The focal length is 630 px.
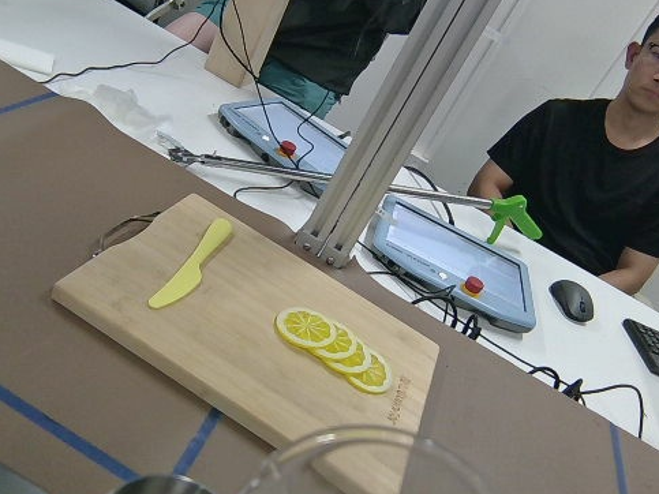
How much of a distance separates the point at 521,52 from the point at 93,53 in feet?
5.734

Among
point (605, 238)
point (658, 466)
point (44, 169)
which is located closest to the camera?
point (44, 169)

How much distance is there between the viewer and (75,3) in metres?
1.339

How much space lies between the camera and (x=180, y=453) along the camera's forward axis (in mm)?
468

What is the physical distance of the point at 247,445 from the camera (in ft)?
1.648

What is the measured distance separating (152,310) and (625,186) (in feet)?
4.599

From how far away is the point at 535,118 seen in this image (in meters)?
1.694

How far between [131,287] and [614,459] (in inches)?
21.75

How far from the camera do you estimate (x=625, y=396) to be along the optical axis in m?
1.059

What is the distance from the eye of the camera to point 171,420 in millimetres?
486

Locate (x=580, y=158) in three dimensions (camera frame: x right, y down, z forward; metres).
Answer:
(0.644, -0.227, 1.638)

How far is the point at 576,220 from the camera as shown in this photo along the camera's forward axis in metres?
1.669

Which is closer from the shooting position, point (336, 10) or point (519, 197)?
point (519, 197)

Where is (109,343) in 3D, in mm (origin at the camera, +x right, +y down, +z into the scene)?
(-181, 79, 518)

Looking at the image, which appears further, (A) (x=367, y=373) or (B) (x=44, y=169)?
(B) (x=44, y=169)

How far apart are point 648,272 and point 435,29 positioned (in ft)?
4.164

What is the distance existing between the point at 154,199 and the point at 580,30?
2.101 meters

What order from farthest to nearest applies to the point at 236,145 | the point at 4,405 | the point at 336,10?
the point at 336,10, the point at 236,145, the point at 4,405

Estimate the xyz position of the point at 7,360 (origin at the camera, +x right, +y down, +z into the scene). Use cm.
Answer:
(-23.8, 8.4, 46.2)

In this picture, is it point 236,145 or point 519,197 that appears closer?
point 236,145

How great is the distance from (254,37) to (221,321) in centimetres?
89.9

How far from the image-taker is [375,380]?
602mm

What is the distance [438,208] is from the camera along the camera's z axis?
1.284m
